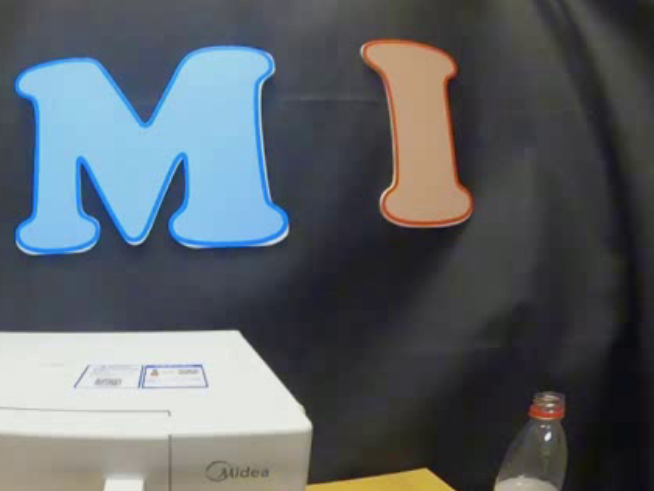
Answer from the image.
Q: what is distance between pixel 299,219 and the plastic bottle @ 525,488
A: 17.1 in
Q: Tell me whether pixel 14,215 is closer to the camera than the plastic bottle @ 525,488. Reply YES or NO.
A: NO
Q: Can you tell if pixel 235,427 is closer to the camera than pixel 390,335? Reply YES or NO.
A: YES
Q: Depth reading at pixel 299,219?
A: 25.1 in
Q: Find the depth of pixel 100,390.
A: 9.8 in
